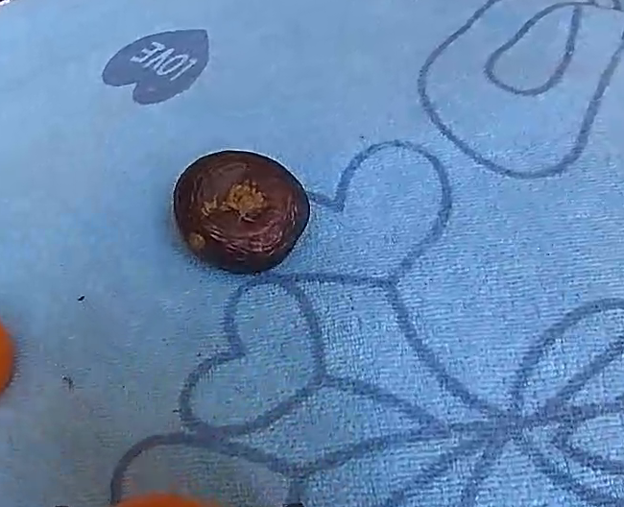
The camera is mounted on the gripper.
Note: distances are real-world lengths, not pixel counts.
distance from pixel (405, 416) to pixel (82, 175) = 6.9 inches
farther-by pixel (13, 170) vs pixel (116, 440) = 4.3 inches
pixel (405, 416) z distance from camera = 5.8 inches
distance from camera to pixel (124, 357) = 6.8 inches
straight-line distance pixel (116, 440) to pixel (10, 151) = 7.6 inches
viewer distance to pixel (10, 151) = 10.9 inches
